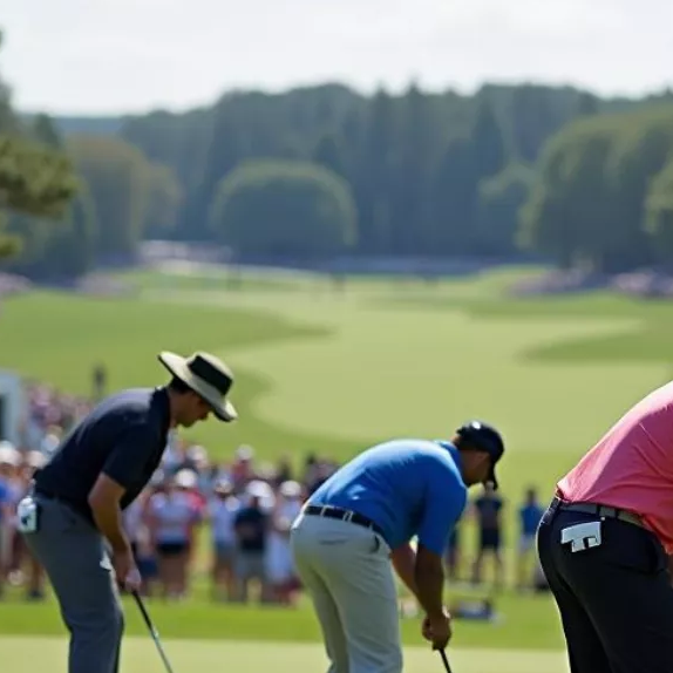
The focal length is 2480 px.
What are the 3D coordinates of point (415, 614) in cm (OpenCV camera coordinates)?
(88, 311, 2768)

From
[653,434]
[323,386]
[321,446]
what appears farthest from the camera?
[323,386]

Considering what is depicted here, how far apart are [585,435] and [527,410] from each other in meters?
6.80

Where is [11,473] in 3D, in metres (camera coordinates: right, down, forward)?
(-4.03, 1.69, 30.80)

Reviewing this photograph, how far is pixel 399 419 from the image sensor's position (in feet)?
226

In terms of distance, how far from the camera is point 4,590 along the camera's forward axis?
29461 mm

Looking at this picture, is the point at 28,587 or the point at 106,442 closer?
the point at 106,442

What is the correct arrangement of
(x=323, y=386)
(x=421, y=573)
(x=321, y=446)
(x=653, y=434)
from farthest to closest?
1. (x=323, y=386)
2. (x=321, y=446)
3. (x=421, y=573)
4. (x=653, y=434)

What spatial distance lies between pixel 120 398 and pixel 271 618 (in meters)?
12.7

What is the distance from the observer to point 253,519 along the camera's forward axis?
30316mm

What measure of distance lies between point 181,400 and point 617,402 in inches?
2509

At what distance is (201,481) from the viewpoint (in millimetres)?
37918

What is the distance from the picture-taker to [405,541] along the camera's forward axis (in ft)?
33.9

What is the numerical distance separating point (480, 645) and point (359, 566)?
11.5m

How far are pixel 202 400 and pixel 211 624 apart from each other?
11.6 meters

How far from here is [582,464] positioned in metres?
8.15

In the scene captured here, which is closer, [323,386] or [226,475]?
[226,475]

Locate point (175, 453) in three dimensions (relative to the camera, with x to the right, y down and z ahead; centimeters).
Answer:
(-290, 210, 4465)

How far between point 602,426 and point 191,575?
109ft

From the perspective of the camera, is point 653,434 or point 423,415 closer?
point 653,434

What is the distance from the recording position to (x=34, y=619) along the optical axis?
72.2 feet

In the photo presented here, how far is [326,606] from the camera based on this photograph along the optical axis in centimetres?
1064

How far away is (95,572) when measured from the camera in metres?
11.3
